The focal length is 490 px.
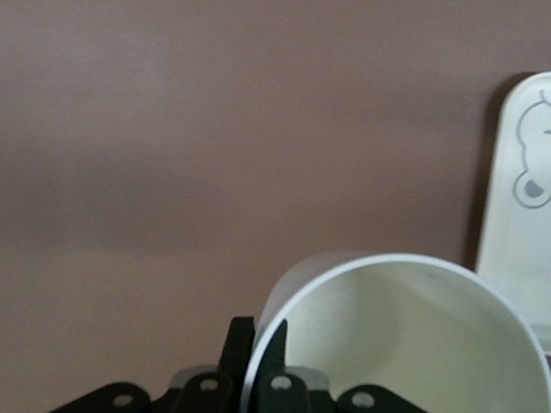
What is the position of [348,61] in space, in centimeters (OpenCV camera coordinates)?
(5.3, -10.7, 35.5)

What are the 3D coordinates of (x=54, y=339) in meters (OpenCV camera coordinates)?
(-0.183, 0.110, 0.418)

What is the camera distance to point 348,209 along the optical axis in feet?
1.253

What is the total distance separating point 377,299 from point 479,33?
0.239m

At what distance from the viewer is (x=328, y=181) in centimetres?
37.7

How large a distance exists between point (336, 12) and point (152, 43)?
0.137m

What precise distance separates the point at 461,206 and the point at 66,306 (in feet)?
1.070

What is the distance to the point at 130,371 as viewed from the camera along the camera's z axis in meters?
0.423

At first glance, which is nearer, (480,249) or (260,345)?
(260,345)

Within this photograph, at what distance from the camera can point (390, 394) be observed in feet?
0.375

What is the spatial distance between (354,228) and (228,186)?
0.103 metres

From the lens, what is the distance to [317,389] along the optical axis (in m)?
0.126

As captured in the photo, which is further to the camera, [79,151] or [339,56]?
[79,151]

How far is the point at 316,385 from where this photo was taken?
0.432ft

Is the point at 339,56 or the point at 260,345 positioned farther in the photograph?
the point at 339,56

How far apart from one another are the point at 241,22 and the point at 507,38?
0.194 metres

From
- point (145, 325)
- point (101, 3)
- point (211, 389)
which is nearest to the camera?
point (211, 389)

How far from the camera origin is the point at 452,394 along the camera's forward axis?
0.182m

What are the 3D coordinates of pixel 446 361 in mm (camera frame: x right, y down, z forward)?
(64, 58, 187)

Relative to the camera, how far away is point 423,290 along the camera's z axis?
0.197 m

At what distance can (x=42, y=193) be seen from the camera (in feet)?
1.273

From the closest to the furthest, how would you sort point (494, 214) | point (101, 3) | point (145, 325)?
point (101, 3) → point (494, 214) → point (145, 325)

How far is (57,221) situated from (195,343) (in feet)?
0.484
